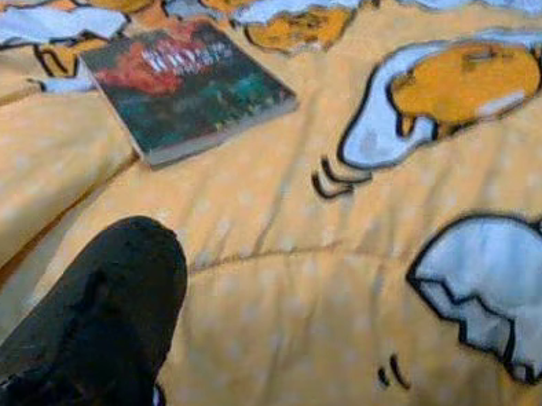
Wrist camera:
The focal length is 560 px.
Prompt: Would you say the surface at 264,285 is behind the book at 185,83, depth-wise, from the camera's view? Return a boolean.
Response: false

